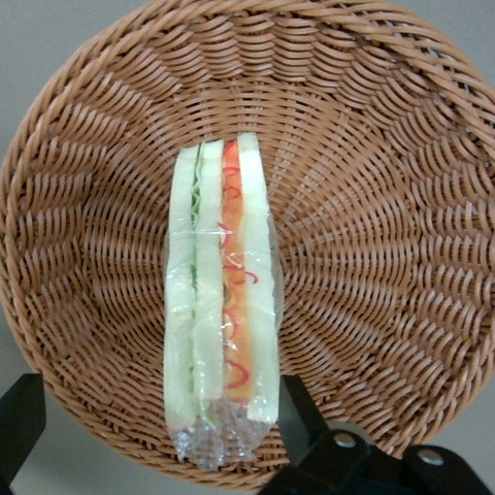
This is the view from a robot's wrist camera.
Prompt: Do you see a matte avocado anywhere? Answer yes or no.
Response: no

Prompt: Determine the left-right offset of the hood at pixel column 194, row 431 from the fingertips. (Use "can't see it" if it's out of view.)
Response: can't see it

